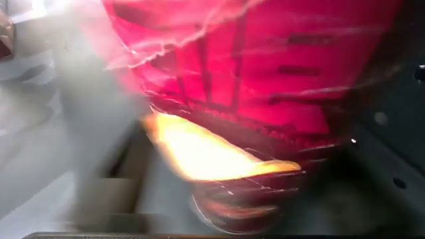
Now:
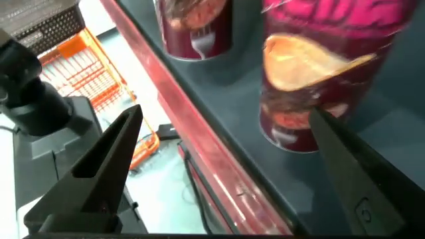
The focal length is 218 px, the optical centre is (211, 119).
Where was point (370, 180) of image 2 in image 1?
on the gripper
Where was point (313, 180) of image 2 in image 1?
out of view
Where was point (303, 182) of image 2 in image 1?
out of view
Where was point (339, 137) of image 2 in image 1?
on the gripper
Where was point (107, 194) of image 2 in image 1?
on the gripper
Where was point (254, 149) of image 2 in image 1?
out of view
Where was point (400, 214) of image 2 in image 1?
on the gripper
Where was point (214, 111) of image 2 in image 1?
out of view
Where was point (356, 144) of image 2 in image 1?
on the gripper
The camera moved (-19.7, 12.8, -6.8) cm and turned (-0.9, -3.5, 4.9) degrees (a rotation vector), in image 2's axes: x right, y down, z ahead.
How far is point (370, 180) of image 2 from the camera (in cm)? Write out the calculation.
In image 1: it moves with the camera, so can't triangulate
Estimated depth ≈ 7.5 cm
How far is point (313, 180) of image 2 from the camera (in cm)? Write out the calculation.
In image 1: out of view, so can't triangulate
Estimated depth ≈ 16.4 cm
